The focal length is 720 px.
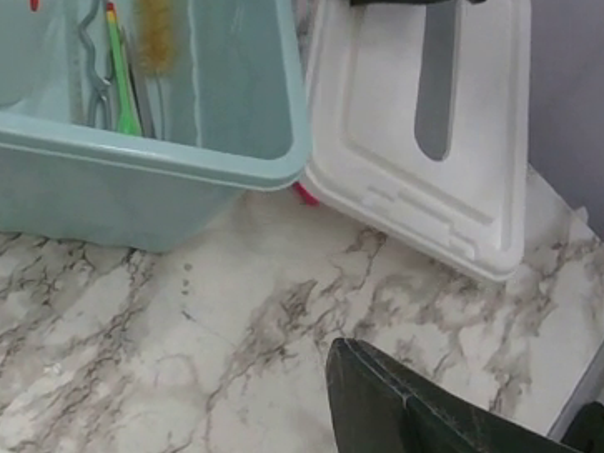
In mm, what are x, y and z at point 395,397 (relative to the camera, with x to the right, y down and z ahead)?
(14, 26, 113)

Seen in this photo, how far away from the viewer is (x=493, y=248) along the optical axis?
54.7 cm

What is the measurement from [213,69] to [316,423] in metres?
0.25

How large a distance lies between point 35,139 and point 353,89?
0.843 feet

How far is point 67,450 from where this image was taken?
391mm

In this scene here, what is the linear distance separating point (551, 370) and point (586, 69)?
276 mm

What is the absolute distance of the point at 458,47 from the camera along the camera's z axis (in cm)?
59.1

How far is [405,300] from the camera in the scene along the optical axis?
0.58 metres

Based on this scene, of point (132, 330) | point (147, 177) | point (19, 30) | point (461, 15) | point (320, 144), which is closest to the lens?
point (147, 177)

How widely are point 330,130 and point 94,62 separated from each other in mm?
184

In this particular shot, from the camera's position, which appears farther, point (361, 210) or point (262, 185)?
point (361, 210)

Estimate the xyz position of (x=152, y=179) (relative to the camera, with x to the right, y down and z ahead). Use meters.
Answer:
(-0.077, -0.024, 0.363)

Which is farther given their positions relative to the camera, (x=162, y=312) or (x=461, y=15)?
(x=461, y=15)

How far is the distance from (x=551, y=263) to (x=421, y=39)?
0.804 feet

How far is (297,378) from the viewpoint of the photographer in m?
0.49

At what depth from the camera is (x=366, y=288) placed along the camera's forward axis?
56.2 centimetres

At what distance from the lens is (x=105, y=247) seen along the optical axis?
463 mm

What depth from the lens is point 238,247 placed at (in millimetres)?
518

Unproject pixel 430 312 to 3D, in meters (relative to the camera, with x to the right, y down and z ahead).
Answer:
(0.096, 0.067, 0.585)

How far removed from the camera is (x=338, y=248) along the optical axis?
22.31 inches

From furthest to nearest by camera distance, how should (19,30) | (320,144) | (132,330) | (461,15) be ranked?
(461,15) → (320,144) → (132,330) → (19,30)

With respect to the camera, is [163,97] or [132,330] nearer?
[132,330]

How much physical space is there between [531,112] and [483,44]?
0.17 metres
